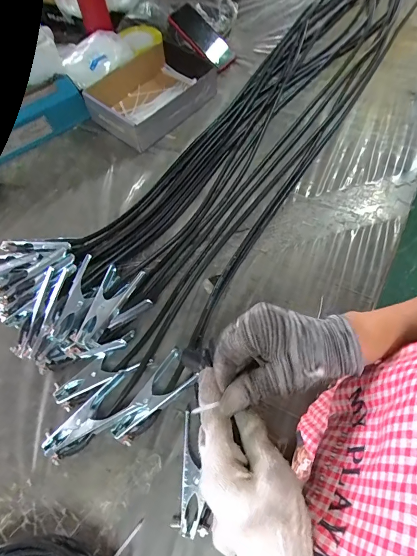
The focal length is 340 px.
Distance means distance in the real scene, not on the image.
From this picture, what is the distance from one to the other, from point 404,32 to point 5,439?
112.2 centimetres

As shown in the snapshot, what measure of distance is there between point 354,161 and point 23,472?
743 mm

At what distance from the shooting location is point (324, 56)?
80.7 centimetres

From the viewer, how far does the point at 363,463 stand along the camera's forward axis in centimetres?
24.0

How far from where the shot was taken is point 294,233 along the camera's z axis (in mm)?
600

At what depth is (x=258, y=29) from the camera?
0.92 m

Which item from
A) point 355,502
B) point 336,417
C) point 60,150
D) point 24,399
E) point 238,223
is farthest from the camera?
point 60,150

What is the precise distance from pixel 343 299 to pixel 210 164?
367mm

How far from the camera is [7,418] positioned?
478 mm

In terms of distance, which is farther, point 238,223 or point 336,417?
point 238,223

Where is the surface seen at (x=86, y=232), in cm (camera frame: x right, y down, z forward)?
(-21.7, -8.2, 61.1)

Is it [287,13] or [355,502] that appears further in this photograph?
[287,13]

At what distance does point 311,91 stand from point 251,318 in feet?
2.29

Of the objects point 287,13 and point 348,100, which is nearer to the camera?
point 348,100

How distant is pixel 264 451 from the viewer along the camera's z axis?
0.26 meters

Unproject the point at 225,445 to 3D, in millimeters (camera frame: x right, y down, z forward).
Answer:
(13, 126, 258)

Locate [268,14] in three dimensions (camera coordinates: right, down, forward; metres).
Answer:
(0.165, -0.722, 0.941)

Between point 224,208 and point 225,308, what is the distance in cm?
20.2

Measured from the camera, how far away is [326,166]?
2.176ft

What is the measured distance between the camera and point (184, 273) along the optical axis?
57.4 centimetres

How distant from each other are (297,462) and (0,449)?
1.266 feet

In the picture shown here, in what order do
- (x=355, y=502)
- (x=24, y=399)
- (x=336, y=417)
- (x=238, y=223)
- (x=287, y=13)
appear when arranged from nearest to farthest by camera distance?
1. (x=355, y=502)
2. (x=336, y=417)
3. (x=24, y=399)
4. (x=238, y=223)
5. (x=287, y=13)

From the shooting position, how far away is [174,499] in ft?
1.39
